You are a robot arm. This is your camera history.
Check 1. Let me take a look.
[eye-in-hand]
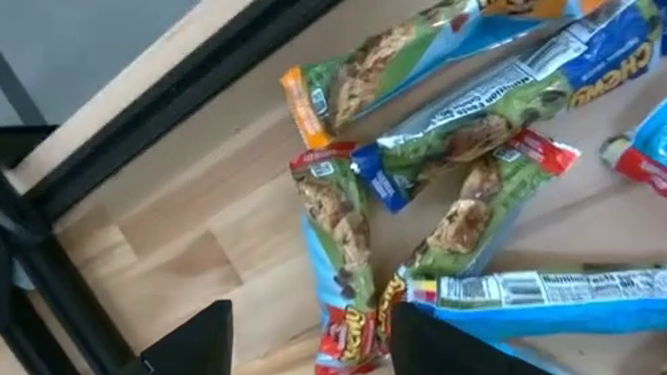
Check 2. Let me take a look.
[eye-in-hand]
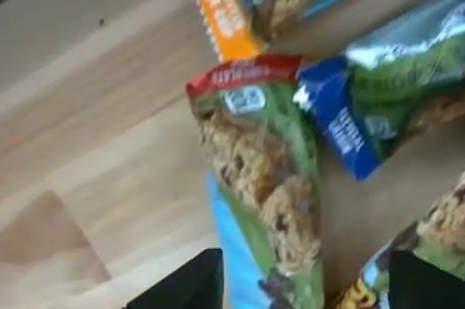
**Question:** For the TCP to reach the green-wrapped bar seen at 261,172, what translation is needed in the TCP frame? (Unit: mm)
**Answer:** 11 millimetres left, 18 millimetres up and 21 millimetres forward, relative to the hand.

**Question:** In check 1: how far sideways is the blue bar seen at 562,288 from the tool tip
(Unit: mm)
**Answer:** 115 millimetres right, approximately.

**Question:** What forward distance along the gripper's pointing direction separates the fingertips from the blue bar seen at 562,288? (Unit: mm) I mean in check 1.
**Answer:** 72 millimetres along the approach axis.

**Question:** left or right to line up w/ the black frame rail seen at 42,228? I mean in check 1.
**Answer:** That's left.

